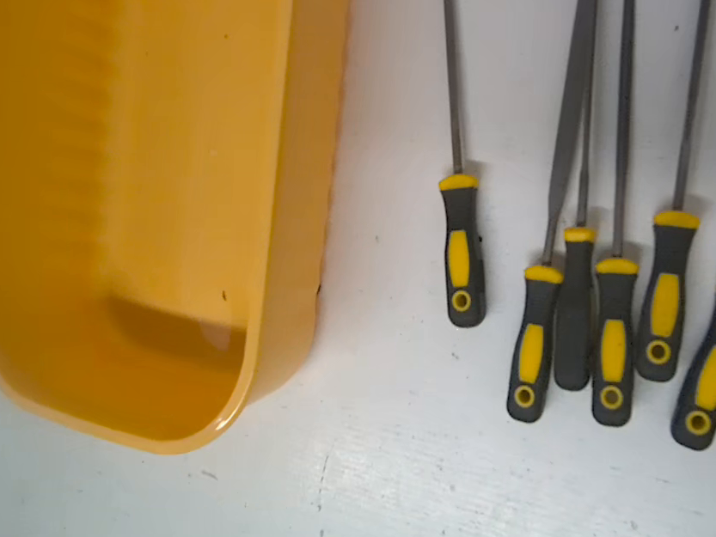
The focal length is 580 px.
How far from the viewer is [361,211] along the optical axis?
10.78 inches

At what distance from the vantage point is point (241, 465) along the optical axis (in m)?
0.307

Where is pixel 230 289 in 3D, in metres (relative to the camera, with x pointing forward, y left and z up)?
(0.305, 0.062, -0.010)

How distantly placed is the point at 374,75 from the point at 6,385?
215 millimetres

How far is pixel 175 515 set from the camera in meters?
0.327

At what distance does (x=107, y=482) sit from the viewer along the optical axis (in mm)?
348

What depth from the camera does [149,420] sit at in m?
0.265

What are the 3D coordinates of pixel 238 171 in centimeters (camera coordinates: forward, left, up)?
(30.1, 5.8, 4.5)

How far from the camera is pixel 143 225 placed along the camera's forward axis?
0.330 meters

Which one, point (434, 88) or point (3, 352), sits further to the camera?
point (3, 352)

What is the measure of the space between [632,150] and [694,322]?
0.068m

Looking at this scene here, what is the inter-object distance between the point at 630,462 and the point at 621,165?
11.3cm

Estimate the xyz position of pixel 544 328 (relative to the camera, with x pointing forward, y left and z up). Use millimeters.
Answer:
(227, -77, -23)

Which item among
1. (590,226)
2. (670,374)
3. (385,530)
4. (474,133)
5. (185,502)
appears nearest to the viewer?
(670,374)

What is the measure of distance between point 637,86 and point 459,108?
0.073 m

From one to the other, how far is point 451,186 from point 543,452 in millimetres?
113

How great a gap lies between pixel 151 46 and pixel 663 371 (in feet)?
0.956

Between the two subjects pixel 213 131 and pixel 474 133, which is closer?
pixel 474 133

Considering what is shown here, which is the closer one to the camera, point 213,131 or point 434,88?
point 434,88

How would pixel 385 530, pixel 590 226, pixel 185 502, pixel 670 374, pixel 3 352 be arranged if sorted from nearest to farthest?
pixel 670 374
pixel 590 226
pixel 385 530
pixel 3 352
pixel 185 502

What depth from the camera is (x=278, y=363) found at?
24.6 centimetres

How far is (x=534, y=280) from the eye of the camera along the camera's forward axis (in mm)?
230

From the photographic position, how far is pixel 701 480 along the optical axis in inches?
8.38
